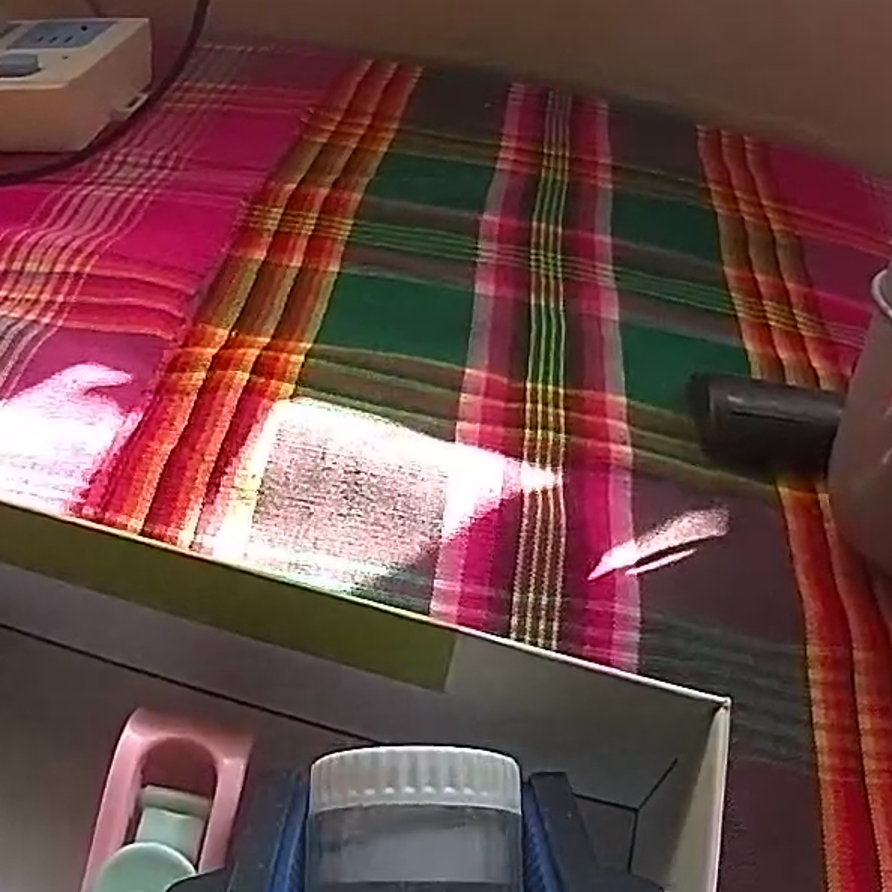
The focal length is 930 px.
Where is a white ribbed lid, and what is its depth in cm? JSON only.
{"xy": [397, 772], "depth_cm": 10.9}
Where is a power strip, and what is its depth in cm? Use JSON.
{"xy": [47, 81], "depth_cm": 25.4}
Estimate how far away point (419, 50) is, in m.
0.345
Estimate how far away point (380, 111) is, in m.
0.307
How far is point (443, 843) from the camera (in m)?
0.106
